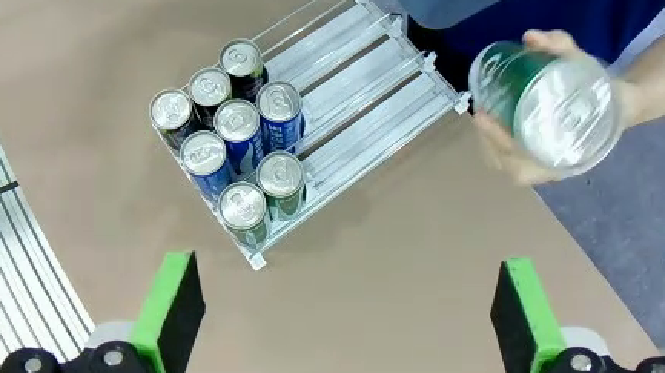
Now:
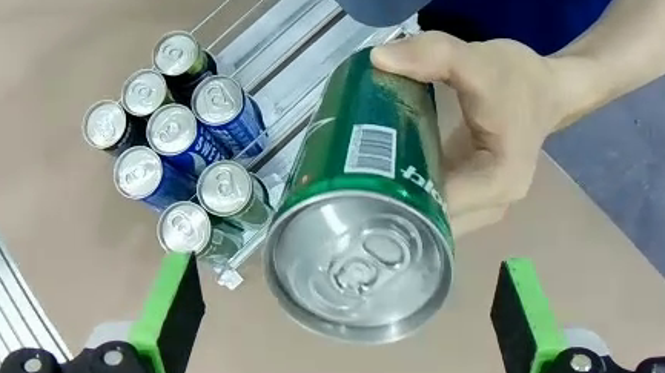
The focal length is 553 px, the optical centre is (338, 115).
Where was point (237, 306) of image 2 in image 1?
[257, 289]
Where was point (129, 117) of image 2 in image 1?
[194, 106]
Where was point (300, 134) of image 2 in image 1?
[328, 143]
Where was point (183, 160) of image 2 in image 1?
[240, 148]
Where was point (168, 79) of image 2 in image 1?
[232, 78]
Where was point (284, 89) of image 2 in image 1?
[319, 102]
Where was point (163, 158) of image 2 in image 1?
[227, 144]
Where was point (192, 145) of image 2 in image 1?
[253, 136]
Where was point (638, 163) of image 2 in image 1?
[588, 219]
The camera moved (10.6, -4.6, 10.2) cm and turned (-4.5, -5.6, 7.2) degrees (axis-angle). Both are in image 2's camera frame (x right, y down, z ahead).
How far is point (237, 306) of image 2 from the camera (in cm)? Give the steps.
In image 1: (257, 289)
Lens distortion: too large to triangulate
Depth ~ 59.8 cm
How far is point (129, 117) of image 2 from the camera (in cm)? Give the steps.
In image 1: (194, 106)
Lens distortion: too large to triangulate
Depth ~ 55.0 cm
